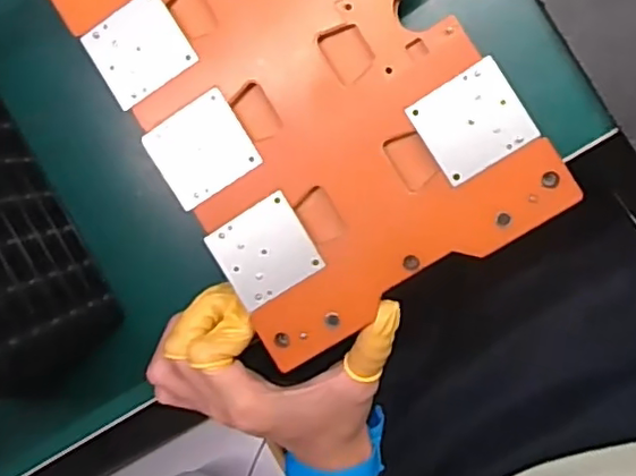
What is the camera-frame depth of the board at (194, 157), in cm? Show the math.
Opposite edges: (161, 174), (240, 122)
Real size across the line of sight ~ 4.7 cm
Apparent size = sqrt((240 - 161)**2 + (174 - 122)**2) = 95 px
Focal length ~ 670 px
Distance from the camera = focal length * real size / apparent size = 670 * 4.7 / 95 = 33.1 cm
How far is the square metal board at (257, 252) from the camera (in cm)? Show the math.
Opposite edges: (224, 275), (303, 225)
Real size across the line of sight ~ 4.6 cm
Apparent size = sqrt((303 - 224)**2 + (275 - 225)**2) = 93 px
Distance from the camera = focal length * real size / apparent size = 670 * 4.6 / 93 = 33.1 cm
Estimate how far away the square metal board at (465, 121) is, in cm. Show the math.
Opposite edges: (428, 150), (516, 94)
Real size across the line of sight ~ 4.9 cm
Apparent size = sqrt((516 - 428)**2 + (150 - 94)**2) = 104 px
Distance from the camera = focal length * real size / apparent size = 670 * 4.9 / 104 = 31.6 cm
